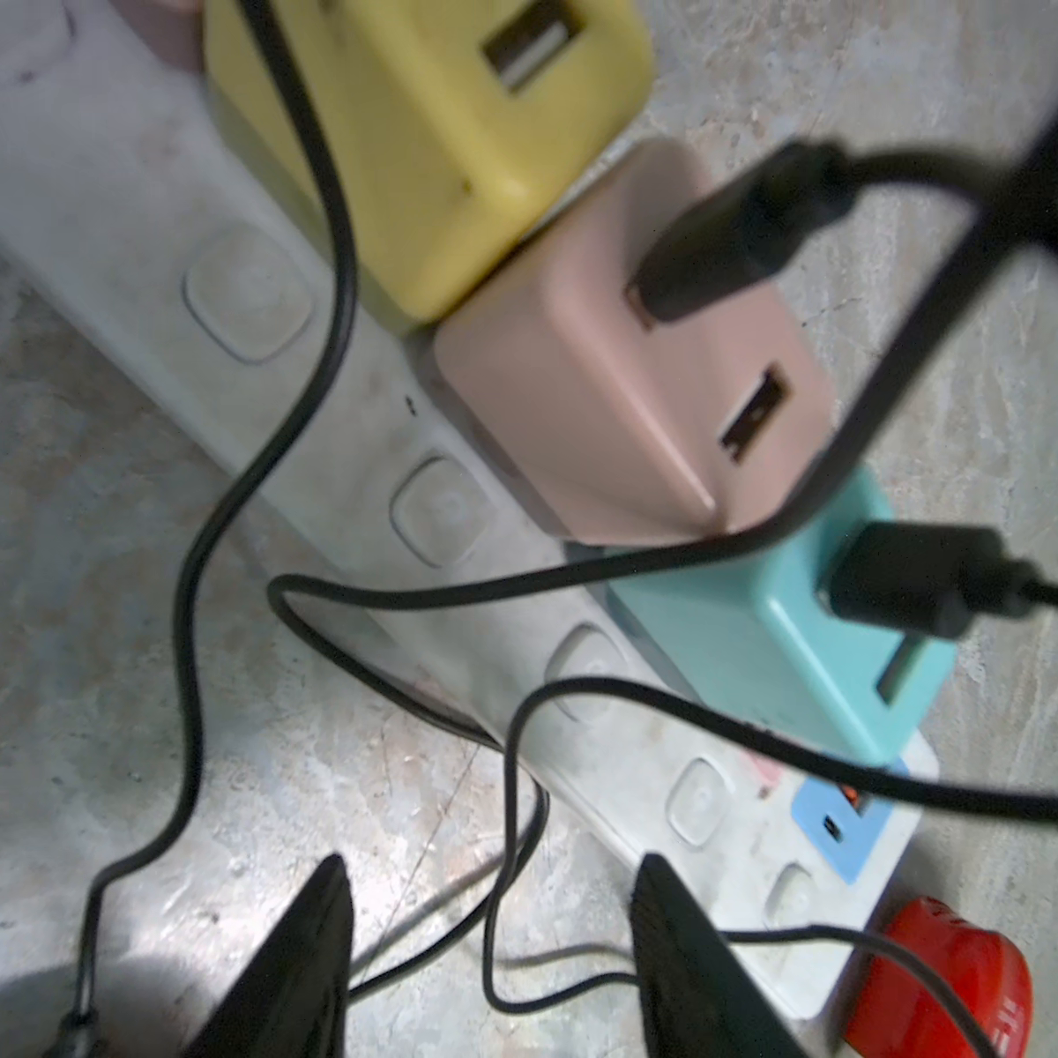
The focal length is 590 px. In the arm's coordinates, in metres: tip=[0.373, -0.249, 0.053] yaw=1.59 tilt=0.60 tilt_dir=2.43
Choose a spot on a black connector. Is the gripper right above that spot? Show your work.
Black connector: pixel (805, 170)
Where the gripper would land: (414, 771)
Gap right in the image: about 0.003 m
Gap up in the image: about 0.079 m
Image right, in the arm's axes = (cos(yaw), sin(yaw)) = (cos(1.59), sin(1.59)) = (-0.019, 1.000)
Image up, in the arm's axes = (-sin(yaw), cos(yaw)) = (-1.000, -0.019)
Move = gap right * image right + gap up * image up = 0.003 * (-0.019, 1.000) + 0.079 * (-1.000, -0.019) = (-0.079, 0.001) m
Target = tip + move = (0.373, -0.249) + (-0.079, 0.001) = (0.294, -0.248) m
Length of the move = sqrt((-0.079)^2 + 0.001^2) = 0.079 m
Lined up (within 0.02 m)? 0.079 >= 0.02, so no
